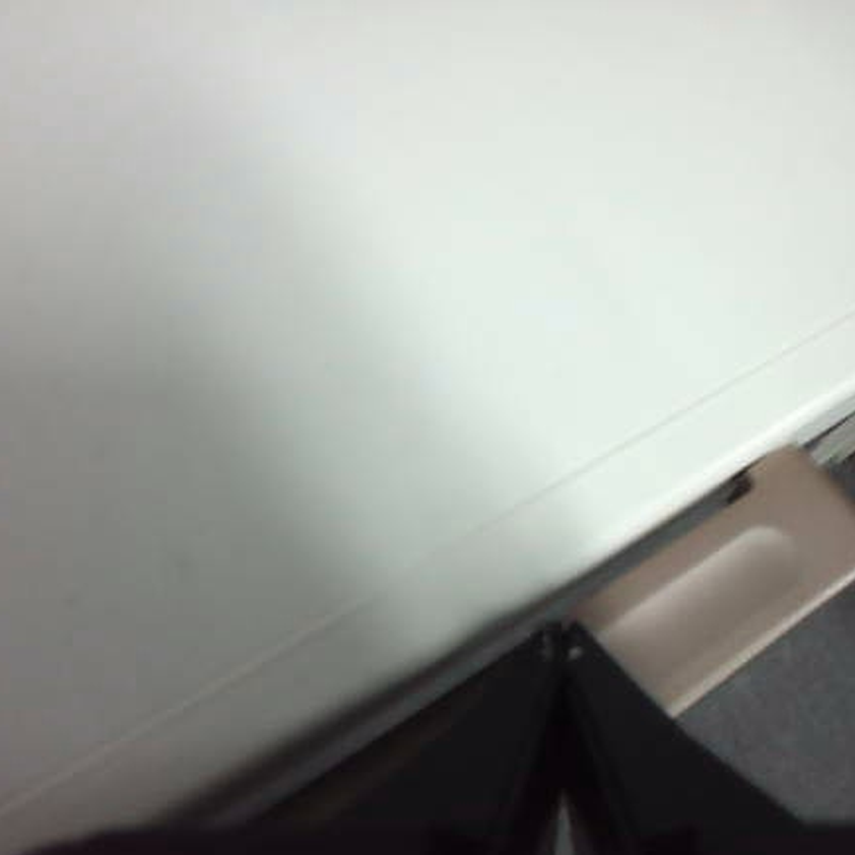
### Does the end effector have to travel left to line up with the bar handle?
No

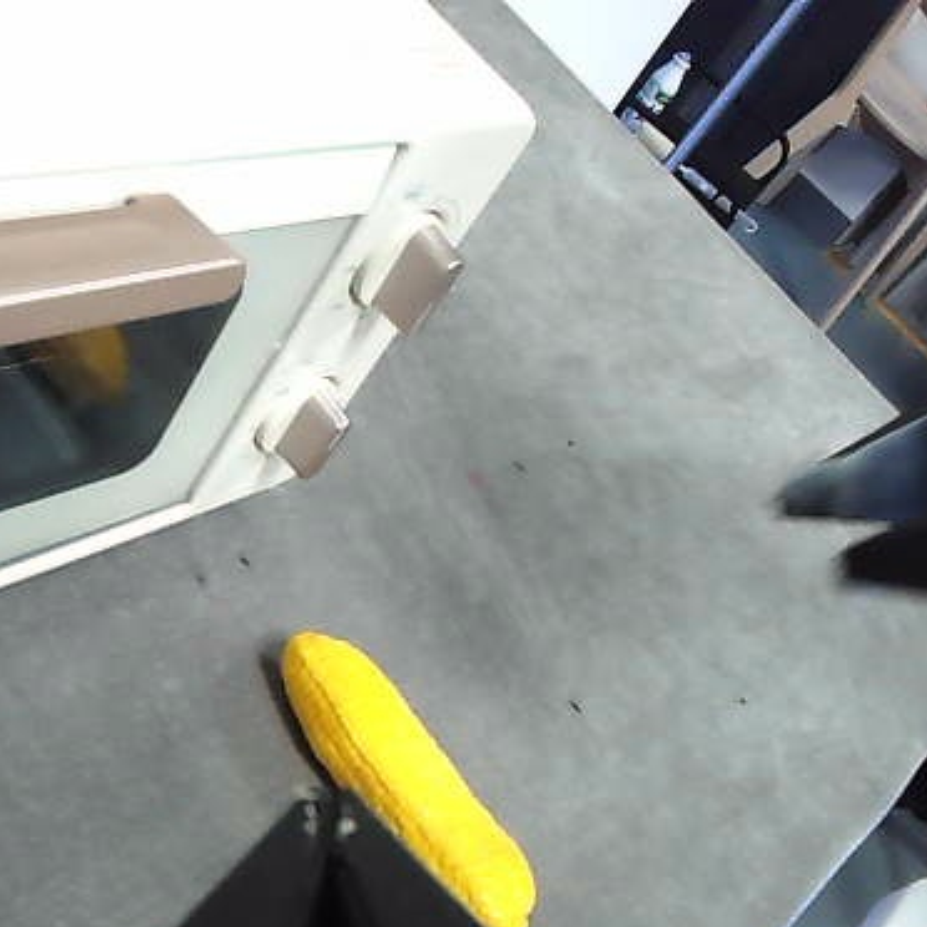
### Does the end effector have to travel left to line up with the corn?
No

